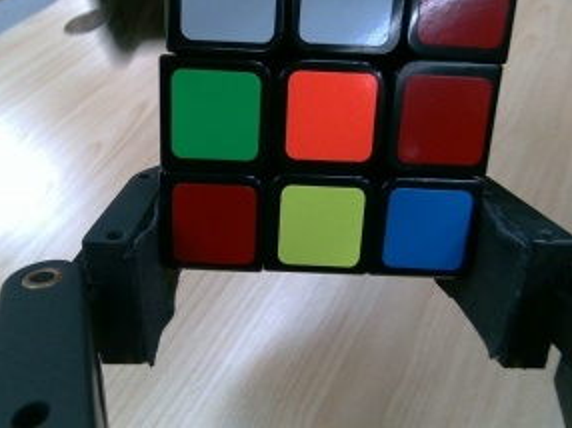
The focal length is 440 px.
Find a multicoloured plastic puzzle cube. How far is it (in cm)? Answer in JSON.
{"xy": [341, 43], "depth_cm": 8.0}
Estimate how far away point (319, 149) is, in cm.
8.5
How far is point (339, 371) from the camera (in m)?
0.176
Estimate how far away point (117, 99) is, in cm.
33.7
